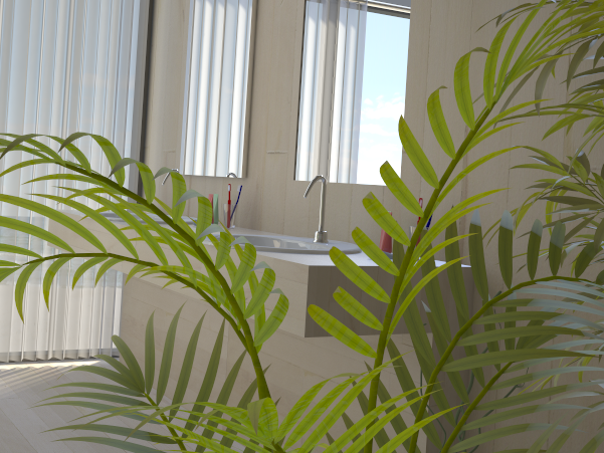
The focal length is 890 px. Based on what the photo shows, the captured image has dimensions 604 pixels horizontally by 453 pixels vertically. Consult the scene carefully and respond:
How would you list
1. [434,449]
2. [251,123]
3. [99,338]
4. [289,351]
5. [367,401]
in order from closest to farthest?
[367,401] → [434,449] → [289,351] → [251,123] → [99,338]

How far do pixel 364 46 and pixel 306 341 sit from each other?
0.99 m

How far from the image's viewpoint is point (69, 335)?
4.45 meters

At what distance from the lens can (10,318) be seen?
13.9 feet

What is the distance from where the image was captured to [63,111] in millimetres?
4309

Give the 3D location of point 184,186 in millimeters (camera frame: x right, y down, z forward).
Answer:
(-100, -34, 755)

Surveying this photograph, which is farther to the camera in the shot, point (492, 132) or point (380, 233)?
point (380, 233)

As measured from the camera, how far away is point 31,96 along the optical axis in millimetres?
4236

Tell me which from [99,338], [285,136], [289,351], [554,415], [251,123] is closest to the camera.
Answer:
[554,415]

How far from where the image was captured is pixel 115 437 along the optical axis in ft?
10.8

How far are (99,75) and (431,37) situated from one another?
7.47ft

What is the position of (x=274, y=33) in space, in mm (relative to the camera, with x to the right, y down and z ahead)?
(-107, -761, 3467)

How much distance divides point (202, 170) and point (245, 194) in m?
0.40

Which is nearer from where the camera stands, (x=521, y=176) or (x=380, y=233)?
(x=521, y=176)

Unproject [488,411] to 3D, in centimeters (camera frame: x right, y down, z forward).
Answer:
(46, 46, 226)

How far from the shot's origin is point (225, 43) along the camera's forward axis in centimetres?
380

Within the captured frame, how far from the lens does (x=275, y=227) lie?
134 inches

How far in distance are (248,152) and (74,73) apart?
49.2 inches

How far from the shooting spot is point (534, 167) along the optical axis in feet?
4.44

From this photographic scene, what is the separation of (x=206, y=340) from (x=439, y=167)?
1428mm

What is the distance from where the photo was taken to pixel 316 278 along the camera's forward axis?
7.19 feet

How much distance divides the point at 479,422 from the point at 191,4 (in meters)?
3.47
